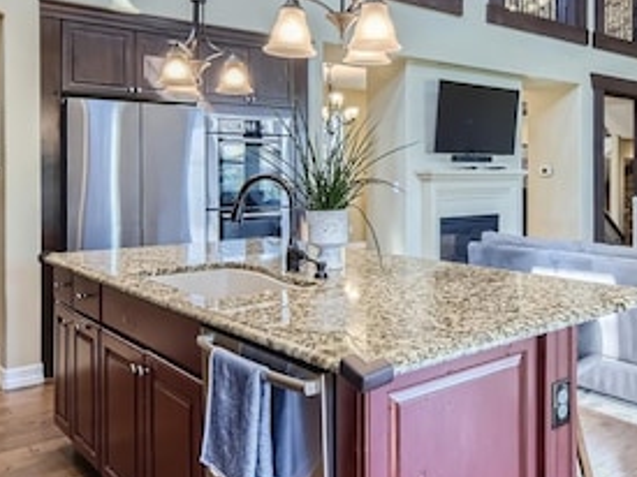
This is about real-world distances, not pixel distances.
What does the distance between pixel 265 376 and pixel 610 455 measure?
2.08 meters

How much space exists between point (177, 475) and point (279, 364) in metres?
0.80

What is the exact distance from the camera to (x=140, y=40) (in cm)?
442

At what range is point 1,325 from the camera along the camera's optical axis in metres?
4.33

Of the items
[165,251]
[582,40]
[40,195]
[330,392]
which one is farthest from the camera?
[582,40]

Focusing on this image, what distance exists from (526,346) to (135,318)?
52.1 inches

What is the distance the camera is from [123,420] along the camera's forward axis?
250 cm

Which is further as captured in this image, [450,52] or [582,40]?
[582,40]

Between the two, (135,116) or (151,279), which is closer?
(151,279)

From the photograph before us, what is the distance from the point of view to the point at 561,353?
1.73 meters

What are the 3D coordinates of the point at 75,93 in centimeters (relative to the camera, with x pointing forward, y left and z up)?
(425, 146, 90)

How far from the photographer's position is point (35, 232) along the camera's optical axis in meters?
4.23

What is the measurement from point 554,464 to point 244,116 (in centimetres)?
359

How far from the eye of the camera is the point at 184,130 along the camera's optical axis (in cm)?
455

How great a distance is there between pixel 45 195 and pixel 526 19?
16.3ft

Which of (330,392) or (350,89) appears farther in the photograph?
(350,89)

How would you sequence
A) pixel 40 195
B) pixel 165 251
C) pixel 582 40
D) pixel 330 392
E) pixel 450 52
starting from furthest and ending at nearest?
pixel 582 40
pixel 450 52
pixel 40 195
pixel 165 251
pixel 330 392

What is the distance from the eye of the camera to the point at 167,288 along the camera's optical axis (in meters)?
2.26

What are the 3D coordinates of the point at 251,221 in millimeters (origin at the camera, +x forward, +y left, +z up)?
(4895, 456, 139)

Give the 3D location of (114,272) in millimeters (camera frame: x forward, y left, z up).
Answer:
(2605, 737, -114)

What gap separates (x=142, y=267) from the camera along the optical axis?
8.90 ft

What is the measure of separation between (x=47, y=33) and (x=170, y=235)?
4.71 ft

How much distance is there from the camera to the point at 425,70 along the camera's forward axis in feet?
20.4
